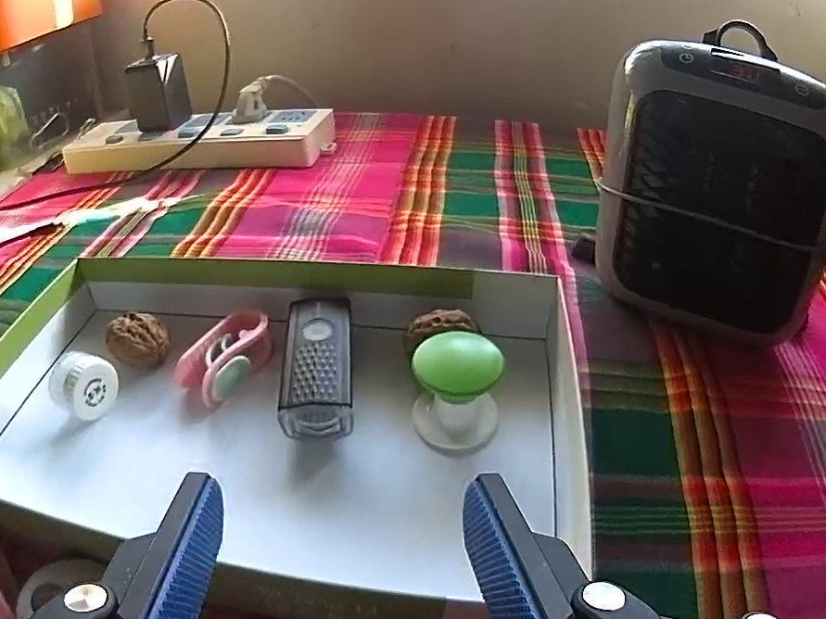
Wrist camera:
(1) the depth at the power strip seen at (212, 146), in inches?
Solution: I'd estimate 17.1 in.
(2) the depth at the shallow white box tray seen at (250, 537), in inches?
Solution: I'd estimate 7.3 in.
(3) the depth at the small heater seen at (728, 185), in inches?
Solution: I'd estimate 7.5 in.
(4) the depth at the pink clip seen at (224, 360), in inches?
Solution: I'd estimate 9.1 in.
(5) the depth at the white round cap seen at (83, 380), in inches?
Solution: I'd estimate 8.6 in.
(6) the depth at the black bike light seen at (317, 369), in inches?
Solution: I'd estimate 8.4 in.
